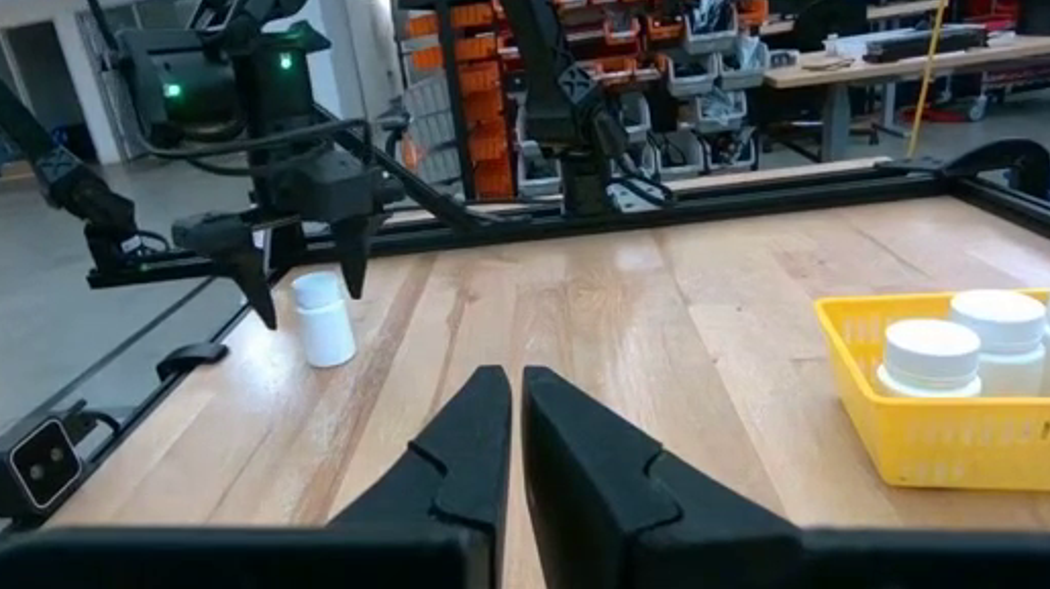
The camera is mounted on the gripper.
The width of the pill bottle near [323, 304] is 39 mm.
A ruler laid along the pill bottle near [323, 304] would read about 76 mm.
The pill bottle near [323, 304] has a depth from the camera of 524 mm.
